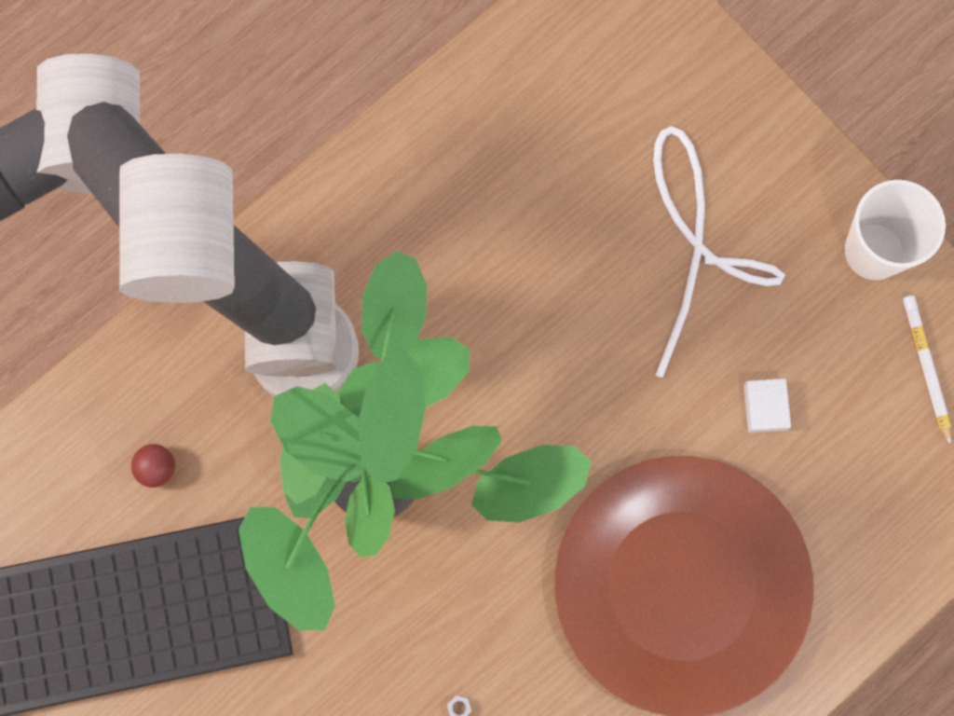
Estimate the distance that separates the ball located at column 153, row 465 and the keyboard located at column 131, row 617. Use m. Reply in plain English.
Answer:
About 0.14 m apart.
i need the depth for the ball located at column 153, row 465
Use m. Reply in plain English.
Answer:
About 1.48 m.
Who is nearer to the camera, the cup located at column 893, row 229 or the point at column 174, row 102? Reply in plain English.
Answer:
The cup located at column 893, row 229.
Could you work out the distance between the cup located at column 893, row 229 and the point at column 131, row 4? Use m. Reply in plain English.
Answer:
Just about 1.35 m.
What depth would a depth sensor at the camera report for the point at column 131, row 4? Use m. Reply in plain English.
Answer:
About 2.48 m from the camera.
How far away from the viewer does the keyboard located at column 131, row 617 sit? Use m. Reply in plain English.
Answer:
Approximately 1.48 m.
